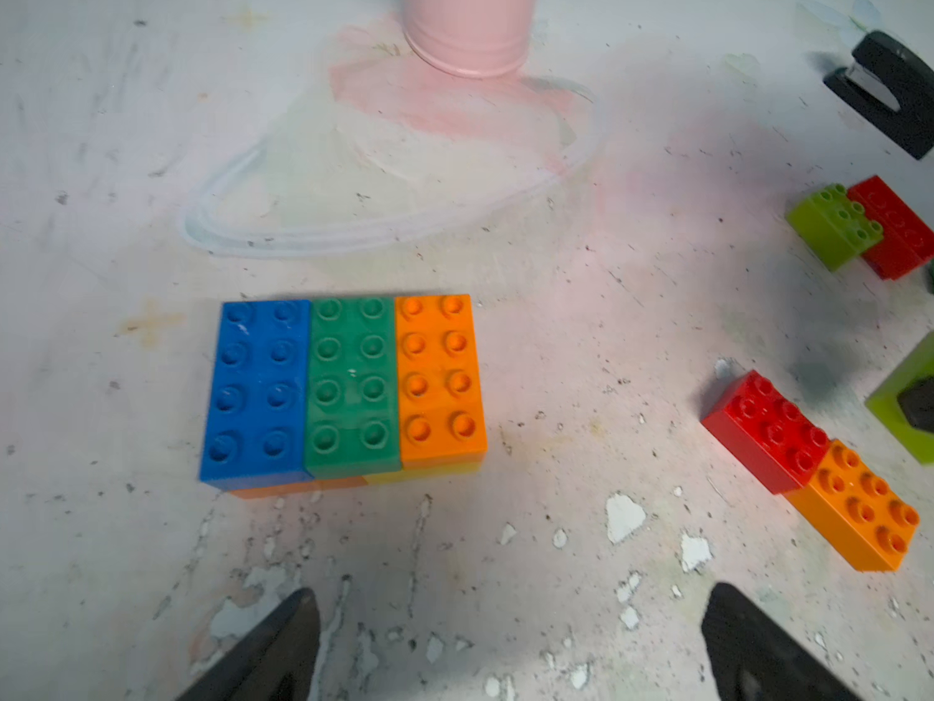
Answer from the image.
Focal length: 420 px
* **tool-frame up/down offset to the blue brick @ x=258, y=385:** 1.0 centimeters up
* **the orange brick @ x=441, y=414 forward separation from the gripper tips along the approach axis:** 6.9 centimeters
* **the block @ x=760, y=427 horizontal side vs hand:** Right
* **the orange brick @ x=441, y=414 side-to-side offset from the fingertips:** 2.7 centimeters to the left
